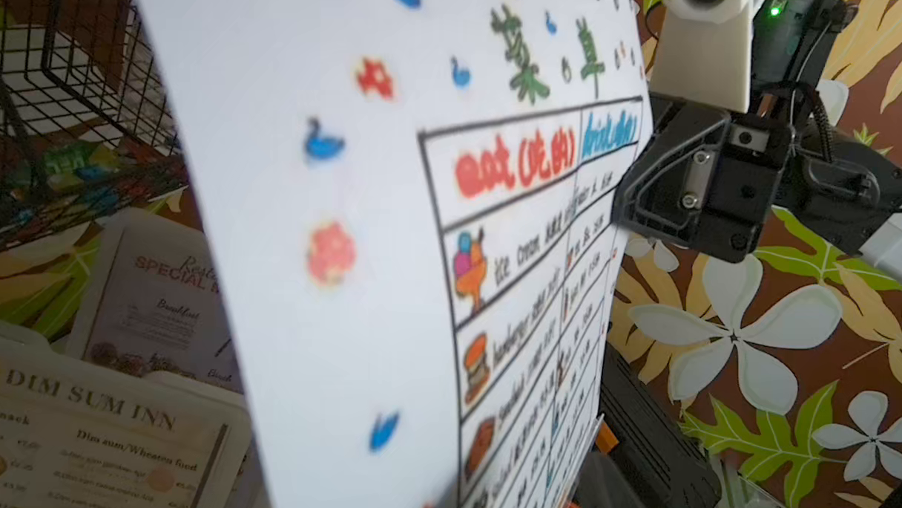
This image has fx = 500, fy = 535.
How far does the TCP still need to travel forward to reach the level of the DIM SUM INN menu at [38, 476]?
roughly 4.1 in
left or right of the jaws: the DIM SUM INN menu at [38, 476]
left
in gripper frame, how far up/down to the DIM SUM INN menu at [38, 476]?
down by 5.7 in
